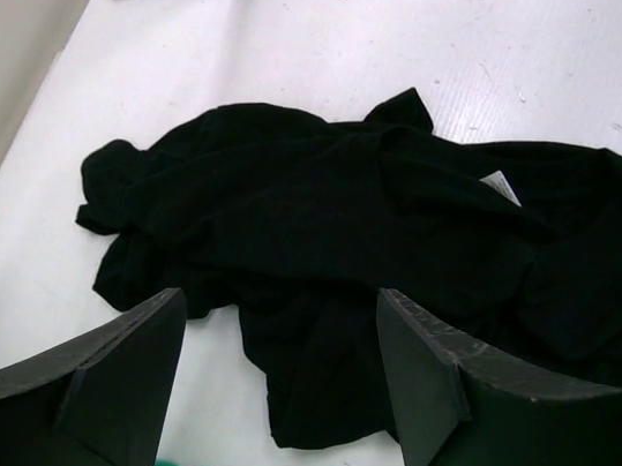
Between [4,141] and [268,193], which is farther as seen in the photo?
[4,141]

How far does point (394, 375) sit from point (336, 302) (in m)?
0.138

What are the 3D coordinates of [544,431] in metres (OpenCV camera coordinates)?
(0.026, 0.022, 0.050)

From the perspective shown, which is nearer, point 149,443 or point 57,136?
point 149,443

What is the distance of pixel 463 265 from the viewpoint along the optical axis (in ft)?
0.844

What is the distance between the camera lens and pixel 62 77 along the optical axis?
20.83 inches

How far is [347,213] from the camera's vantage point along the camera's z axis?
0.285 meters

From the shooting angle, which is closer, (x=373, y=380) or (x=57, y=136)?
(x=373, y=380)

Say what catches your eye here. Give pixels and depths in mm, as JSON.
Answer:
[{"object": "t-shirt", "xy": [327, 232], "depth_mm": 277}]

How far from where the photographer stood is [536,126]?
313mm

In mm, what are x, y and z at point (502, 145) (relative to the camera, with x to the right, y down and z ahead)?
(126, -57, 303)

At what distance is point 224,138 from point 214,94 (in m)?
0.098

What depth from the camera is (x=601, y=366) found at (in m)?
0.231

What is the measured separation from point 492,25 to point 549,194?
0.148 m

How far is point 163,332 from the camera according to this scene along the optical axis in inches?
4.89

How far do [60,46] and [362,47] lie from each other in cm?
40.2

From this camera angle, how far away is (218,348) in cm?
34.3

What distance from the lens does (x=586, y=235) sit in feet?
0.860
